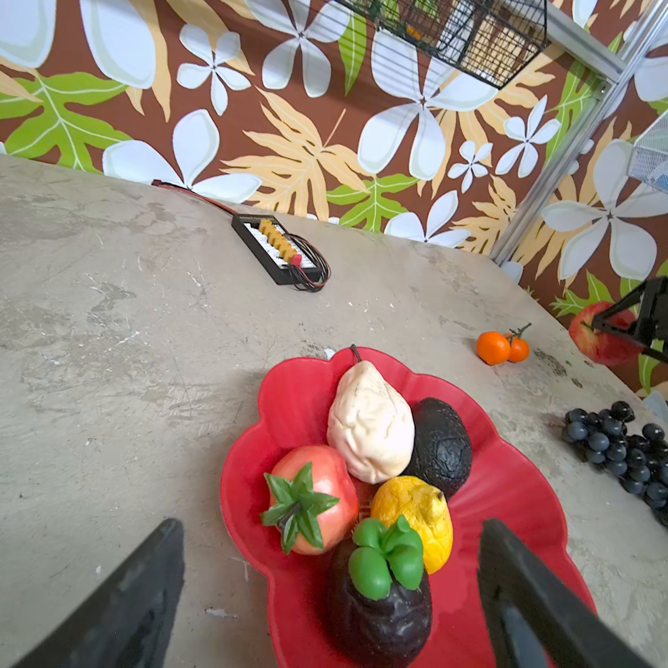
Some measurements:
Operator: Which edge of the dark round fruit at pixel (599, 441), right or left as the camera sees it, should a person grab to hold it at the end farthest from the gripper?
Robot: right
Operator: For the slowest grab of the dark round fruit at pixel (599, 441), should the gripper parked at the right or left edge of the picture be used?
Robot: left
